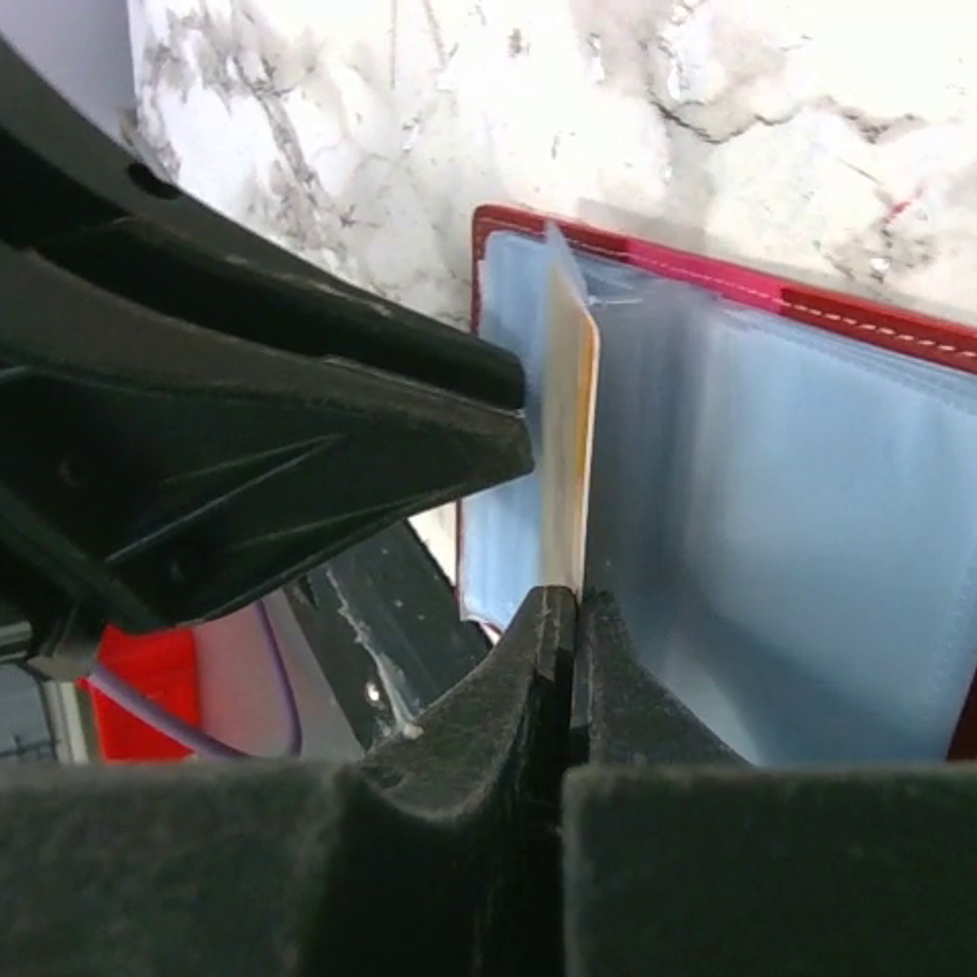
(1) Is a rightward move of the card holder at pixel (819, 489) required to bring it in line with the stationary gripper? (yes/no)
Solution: No.
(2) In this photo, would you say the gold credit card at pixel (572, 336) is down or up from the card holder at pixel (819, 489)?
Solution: up
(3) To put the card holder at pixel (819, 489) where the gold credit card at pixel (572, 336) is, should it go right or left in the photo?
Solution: left
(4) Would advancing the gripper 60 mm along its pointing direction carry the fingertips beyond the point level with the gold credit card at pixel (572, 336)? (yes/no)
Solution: Yes.
